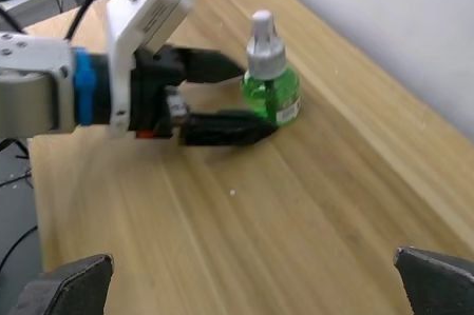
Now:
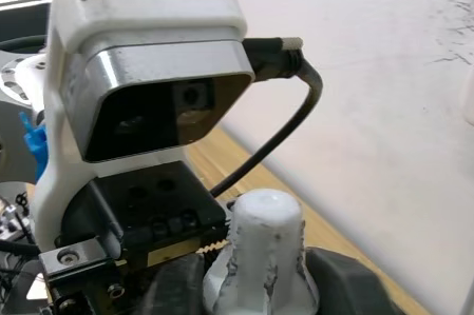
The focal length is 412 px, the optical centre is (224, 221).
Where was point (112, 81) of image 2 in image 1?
moved
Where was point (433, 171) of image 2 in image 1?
out of view
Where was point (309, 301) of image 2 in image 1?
on the gripper
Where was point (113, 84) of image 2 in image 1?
moved
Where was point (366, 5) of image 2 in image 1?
out of view
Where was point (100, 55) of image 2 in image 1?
moved
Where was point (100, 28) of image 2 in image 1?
moved
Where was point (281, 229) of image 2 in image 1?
moved
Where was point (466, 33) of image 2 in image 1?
out of view
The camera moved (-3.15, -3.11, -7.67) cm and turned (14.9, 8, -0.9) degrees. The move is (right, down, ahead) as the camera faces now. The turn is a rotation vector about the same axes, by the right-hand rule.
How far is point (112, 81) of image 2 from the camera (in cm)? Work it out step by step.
Match in image 1: it moved, so can't triangulate
Depth: about 8.8 cm
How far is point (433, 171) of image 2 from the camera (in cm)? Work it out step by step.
Match in image 1: out of view, so can't triangulate
Depth: about 30.2 cm
